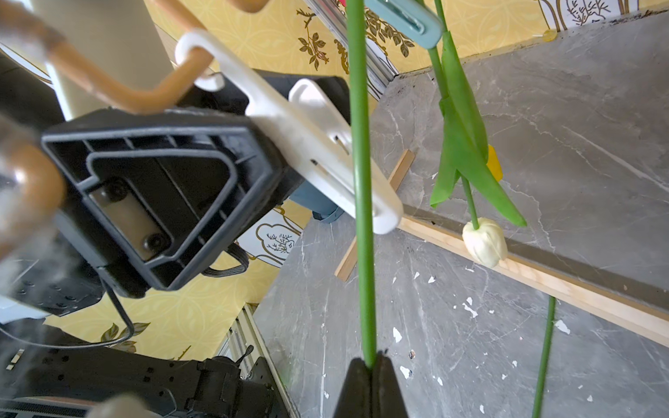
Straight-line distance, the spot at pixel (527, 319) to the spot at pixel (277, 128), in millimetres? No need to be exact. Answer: 333
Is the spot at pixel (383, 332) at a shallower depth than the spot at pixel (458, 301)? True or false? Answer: false
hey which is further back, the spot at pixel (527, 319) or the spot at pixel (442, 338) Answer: spot at pixel (442, 338)
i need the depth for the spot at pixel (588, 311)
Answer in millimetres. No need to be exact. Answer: 255
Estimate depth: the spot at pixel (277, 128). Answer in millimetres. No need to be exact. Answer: 95
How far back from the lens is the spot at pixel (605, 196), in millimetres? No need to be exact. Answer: 295
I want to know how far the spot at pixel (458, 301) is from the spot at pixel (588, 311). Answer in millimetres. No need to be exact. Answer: 139
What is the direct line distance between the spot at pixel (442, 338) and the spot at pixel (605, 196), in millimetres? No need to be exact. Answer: 240
